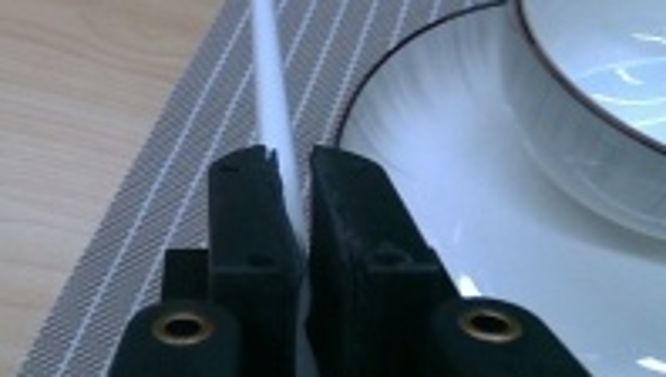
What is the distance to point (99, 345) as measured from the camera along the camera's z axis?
224mm

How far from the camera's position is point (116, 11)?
308mm

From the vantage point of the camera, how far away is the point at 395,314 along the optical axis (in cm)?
7.6

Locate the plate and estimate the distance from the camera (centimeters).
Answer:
(455, 156), 27.2 centimeters

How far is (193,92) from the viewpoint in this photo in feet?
0.937

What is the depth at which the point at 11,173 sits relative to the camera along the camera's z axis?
257mm

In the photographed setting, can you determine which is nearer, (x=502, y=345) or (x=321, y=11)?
(x=502, y=345)

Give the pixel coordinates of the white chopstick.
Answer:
[267,38]

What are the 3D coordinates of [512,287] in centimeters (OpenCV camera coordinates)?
(5.6, 3.1, 24.4)

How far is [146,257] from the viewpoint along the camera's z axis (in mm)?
243

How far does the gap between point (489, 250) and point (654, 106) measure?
0.070 m

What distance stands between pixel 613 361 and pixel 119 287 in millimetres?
154

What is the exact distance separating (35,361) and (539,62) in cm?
17.2

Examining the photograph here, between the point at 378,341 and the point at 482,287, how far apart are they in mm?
172

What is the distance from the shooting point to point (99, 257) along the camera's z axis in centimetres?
24.1

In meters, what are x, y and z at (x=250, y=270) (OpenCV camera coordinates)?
(-0.009, 0.008, 0.074)

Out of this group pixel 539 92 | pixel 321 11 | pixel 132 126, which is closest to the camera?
pixel 539 92

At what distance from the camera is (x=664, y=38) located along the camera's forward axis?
25.9cm
